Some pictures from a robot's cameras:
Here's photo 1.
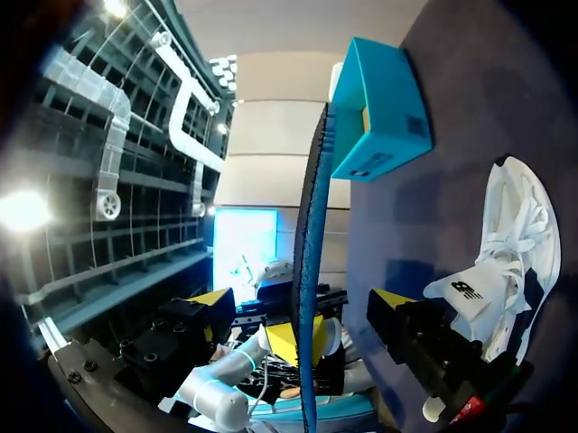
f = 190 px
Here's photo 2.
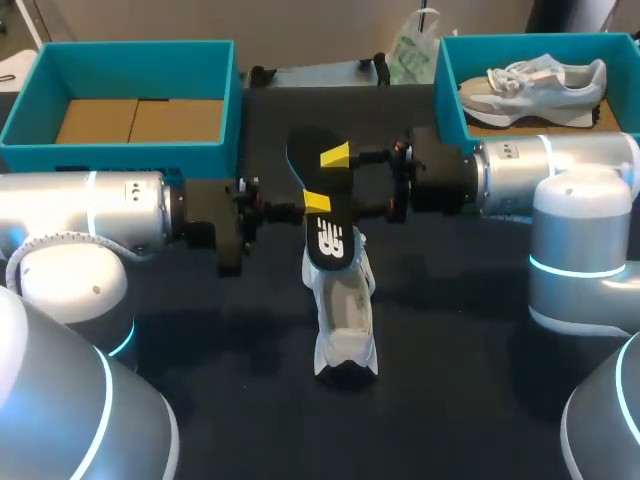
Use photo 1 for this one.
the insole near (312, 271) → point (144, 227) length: 5805 mm.
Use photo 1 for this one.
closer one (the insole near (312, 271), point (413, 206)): The insole near (312, 271).
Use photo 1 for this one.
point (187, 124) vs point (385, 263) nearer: Point (385, 263).
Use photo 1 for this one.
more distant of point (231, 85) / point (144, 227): Point (231, 85).
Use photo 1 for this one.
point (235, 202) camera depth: 1838 mm.
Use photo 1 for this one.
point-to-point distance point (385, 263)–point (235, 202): 1652 mm.
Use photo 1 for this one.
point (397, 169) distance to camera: 432 mm.
